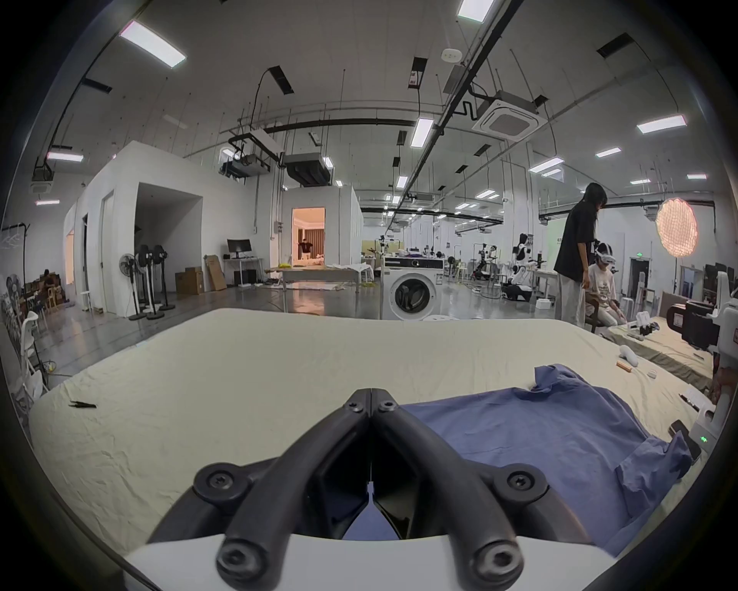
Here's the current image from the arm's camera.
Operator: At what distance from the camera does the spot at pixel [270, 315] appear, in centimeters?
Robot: 96.5 centimeters.
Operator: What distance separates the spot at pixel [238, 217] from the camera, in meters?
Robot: 5.266 meters.
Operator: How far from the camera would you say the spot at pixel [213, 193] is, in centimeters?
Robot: 411.5 centimeters.
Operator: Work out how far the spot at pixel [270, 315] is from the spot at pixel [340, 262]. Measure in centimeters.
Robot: 597.6 centimeters.
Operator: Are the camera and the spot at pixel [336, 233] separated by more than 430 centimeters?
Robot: Yep.
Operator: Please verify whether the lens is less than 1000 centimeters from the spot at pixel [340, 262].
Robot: Yep.
